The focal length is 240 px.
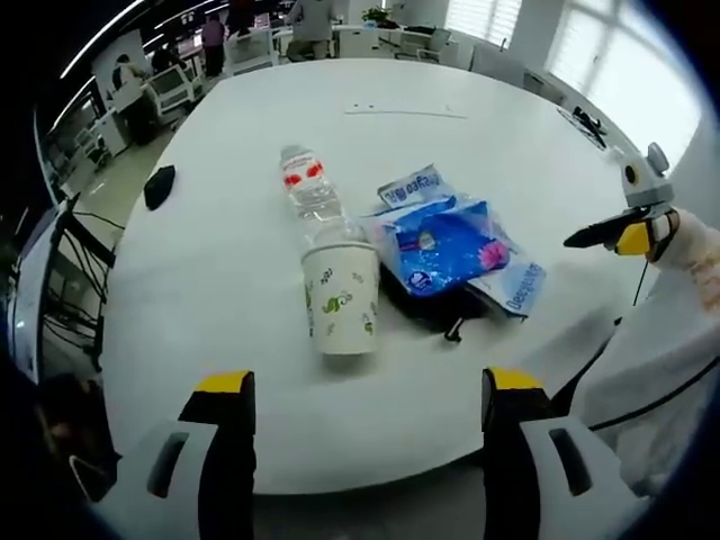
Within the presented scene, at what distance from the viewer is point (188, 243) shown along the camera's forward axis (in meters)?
0.252

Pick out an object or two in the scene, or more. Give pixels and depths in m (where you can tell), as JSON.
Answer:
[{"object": "water bottle", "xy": [307, 191]}, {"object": "paper cup", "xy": [340, 299], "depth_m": 0.169}, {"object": "desk", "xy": [203, 281], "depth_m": 0.231}]

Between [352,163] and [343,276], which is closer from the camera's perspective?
[343,276]

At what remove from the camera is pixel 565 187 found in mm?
379

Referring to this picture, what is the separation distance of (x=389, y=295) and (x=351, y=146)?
0.841 ft

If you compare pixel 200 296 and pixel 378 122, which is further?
pixel 378 122

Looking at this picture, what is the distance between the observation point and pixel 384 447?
171mm

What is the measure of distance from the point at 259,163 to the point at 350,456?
405 millimetres

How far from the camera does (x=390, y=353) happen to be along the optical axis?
21.3 cm

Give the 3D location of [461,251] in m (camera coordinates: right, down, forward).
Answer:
(0.094, -0.017, 0.226)

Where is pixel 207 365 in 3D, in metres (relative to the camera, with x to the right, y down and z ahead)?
(-0.166, 0.100, 0.190)

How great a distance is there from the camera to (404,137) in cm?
37.6

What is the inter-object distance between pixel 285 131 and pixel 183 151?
0.247m

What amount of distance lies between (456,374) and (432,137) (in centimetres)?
39.3

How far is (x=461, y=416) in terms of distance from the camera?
0.609 feet

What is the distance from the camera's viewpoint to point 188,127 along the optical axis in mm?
408

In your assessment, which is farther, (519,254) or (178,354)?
(519,254)

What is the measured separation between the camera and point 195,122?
421 millimetres
